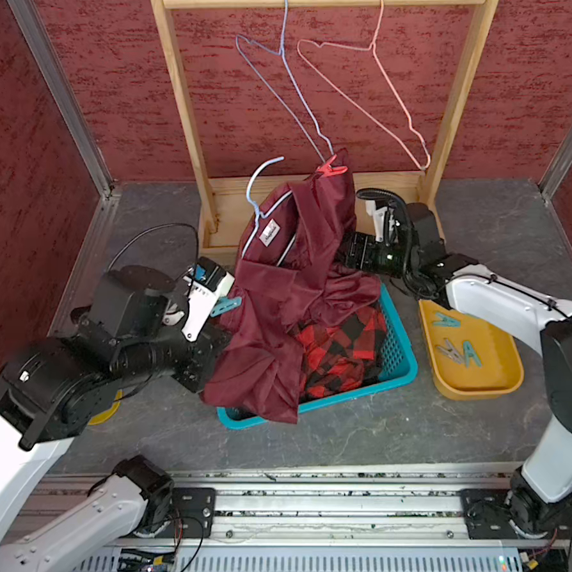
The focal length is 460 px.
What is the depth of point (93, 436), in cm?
83.6
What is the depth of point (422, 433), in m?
0.845
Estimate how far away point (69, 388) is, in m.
0.386
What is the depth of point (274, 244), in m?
0.635
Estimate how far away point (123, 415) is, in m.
0.856
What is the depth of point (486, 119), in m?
1.100
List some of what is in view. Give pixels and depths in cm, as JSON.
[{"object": "pink wire hanger", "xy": [425, 169], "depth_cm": 78.5}]
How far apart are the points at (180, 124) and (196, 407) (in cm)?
53.1
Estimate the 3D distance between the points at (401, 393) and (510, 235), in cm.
50.6
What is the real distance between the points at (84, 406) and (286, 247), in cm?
37.3
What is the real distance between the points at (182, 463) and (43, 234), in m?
0.559
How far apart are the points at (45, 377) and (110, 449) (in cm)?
52.1
